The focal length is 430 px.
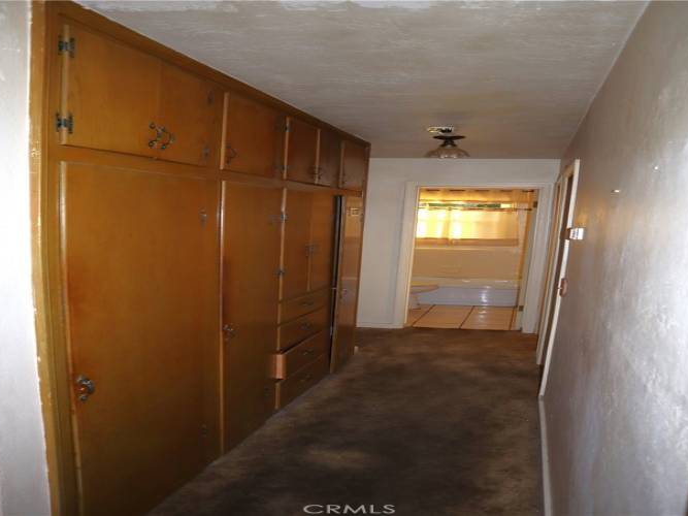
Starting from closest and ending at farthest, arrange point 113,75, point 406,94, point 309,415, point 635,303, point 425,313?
point 635,303
point 113,75
point 406,94
point 309,415
point 425,313

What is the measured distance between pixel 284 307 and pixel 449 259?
18.9 ft

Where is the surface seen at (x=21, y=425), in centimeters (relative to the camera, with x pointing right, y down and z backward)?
(-124, 64, -172)

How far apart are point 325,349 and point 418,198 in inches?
106

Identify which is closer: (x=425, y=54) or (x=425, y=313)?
(x=425, y=54)

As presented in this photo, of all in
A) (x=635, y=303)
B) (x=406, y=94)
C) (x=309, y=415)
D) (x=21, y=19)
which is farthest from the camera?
(x=309, y=415)

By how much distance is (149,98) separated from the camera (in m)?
2.01

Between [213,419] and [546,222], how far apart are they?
4.73 m

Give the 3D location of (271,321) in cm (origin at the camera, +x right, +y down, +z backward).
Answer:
(-52, 46, -319)

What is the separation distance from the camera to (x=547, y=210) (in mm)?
5554

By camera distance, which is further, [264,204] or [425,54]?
[264,204]

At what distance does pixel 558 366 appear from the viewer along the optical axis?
2.71m

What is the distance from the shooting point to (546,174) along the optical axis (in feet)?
17.9

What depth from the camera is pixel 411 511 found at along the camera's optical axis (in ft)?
7.61

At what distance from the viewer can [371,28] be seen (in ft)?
5.69

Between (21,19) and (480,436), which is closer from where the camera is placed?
(21,19)

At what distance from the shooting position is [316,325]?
400cm

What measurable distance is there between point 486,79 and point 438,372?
10.00ft

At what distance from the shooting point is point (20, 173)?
160 cm

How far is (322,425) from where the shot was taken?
3.29 metres

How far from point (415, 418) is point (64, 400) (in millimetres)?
2447

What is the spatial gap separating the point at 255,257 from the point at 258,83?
3.56ft

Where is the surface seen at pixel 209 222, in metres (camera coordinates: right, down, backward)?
(-0.75, -0.20, -2.49)
